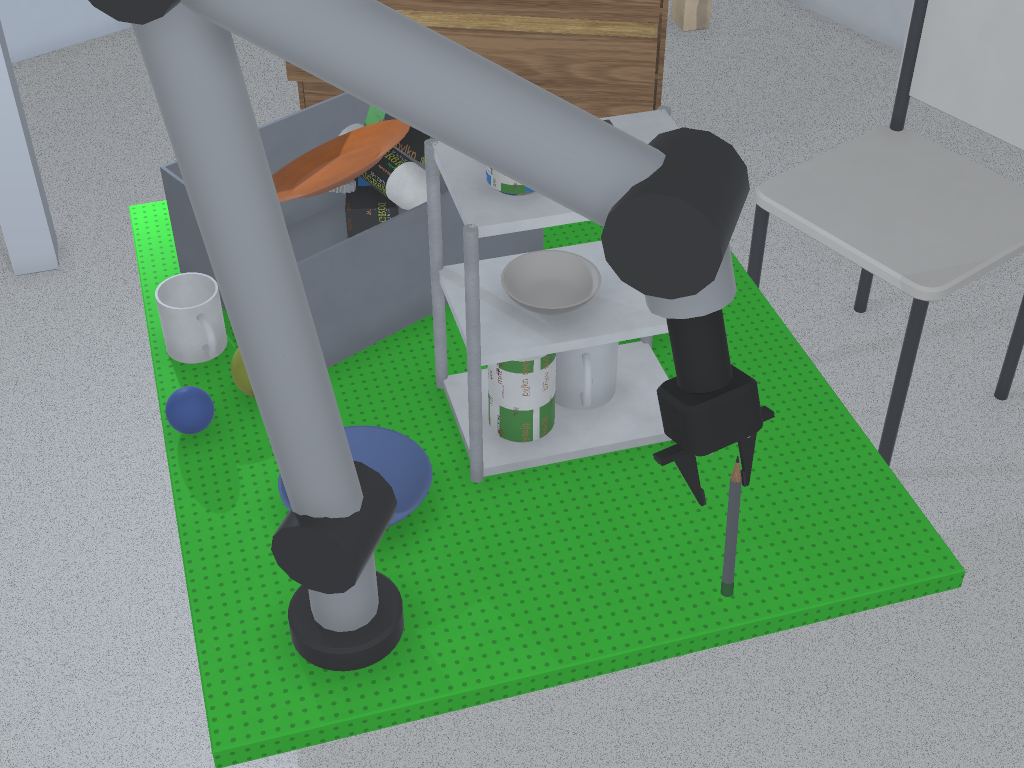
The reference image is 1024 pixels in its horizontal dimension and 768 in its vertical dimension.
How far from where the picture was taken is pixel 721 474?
1.580 meters

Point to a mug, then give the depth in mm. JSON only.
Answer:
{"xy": [194, 324], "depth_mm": 1699}

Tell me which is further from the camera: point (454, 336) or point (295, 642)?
point (454, 336)

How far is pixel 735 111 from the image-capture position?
376.7 centimetres

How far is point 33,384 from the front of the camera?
2.887 meters

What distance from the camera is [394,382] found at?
1.707m

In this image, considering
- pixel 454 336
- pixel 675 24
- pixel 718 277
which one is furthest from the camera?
pixel 675 24

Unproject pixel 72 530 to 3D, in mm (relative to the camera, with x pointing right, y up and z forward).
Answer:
(-820, -273, 2565)

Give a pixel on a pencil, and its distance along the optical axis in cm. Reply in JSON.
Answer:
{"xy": [731, 531], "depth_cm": 113.2}

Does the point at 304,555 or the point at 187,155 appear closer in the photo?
the point at 187,155

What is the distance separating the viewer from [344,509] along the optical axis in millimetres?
1263

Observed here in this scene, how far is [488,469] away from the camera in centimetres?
157.3

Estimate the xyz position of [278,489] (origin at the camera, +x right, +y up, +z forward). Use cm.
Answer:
(-25.7, -11.6, 151.3)

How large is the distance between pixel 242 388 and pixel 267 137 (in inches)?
15.75

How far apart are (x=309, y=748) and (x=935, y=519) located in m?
1.228

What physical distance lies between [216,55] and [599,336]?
0.611 m

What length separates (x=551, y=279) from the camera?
156.2cm

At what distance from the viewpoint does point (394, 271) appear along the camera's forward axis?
5.660 ft

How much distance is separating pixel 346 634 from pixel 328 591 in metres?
0.079
